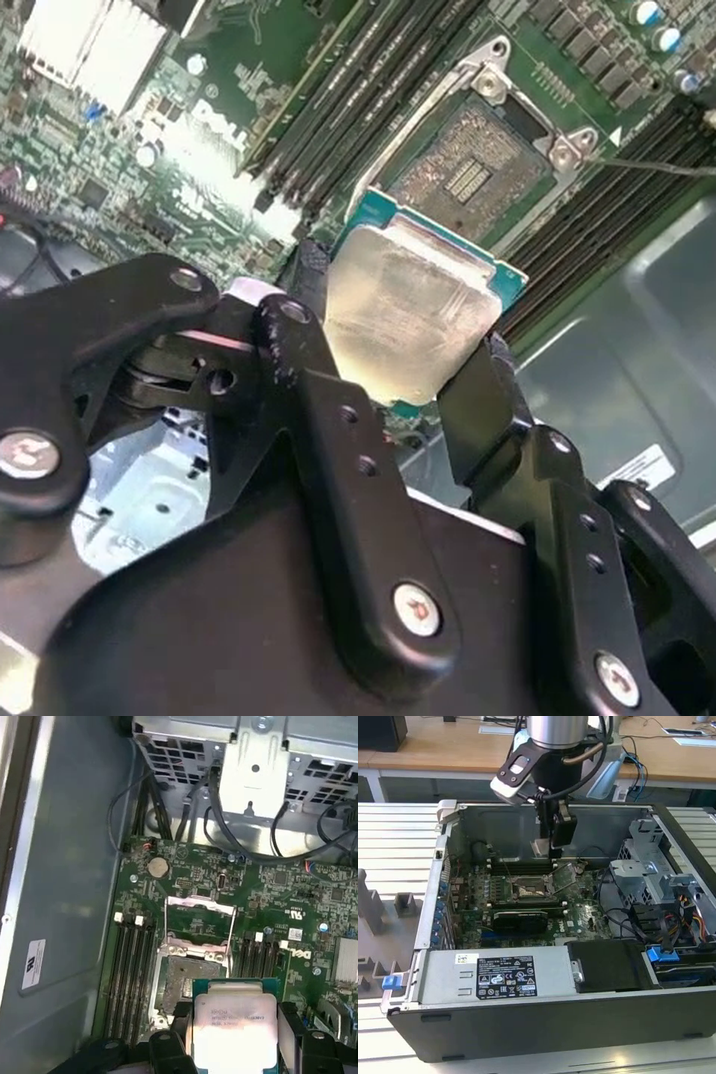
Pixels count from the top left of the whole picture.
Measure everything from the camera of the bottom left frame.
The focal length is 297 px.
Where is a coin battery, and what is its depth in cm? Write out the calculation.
Location: (158, 868)
Opposite edges: (150, 874), (167, 860)
Span in the image = √((167 − 150)² + (874 − 860)²) = 22 px
Real span ≈ 2.1 cm
Depth = focal length × real span / span in the image = 297 × 2.1 / 22 = 28.4 cm
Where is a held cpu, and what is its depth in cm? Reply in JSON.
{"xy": [231, 1025], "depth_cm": 15.1}
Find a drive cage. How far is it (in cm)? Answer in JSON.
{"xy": [257, 761], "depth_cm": 22.0}
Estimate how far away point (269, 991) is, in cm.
15.6
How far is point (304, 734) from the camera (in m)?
0.221
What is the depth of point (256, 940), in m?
0.278
